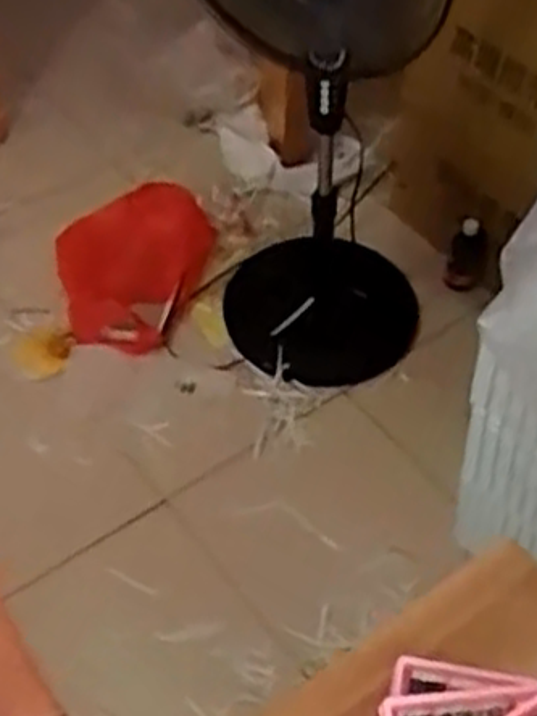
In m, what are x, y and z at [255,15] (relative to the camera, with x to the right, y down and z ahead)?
(-0.015, -0.413, 1.260)

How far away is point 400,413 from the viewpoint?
6.139 ft

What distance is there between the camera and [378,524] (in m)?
1.746

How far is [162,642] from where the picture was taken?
166.2cm

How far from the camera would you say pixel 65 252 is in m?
2.072

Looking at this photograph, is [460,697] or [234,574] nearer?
[460,697]

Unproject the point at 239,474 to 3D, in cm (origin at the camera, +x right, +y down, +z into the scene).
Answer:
(-5.2, 21.1, 183.7)

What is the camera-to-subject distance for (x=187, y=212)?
2.046 meters

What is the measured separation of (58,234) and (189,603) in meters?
0.818

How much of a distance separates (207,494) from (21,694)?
4.668 feet

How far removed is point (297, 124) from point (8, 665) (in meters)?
1.771

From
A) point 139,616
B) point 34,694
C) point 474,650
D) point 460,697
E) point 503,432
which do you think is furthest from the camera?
point 139,616

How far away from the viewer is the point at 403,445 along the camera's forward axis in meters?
1.823

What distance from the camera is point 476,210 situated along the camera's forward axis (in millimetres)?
1933

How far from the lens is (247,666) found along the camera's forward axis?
1619 millimetres

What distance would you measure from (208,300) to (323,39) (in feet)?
2.779

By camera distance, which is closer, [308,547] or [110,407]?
[308,547]

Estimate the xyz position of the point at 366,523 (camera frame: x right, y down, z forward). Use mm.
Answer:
(170, 286, 1753)

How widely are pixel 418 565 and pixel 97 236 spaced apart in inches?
35.53

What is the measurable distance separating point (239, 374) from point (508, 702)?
4.051ft

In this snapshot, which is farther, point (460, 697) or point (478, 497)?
point (478, 497)

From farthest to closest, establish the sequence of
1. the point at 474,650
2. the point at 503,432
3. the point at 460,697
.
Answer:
the point at 503,432 > the point at 474,650 > the point at 460,697

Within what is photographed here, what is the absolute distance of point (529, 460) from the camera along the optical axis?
127.0 cm
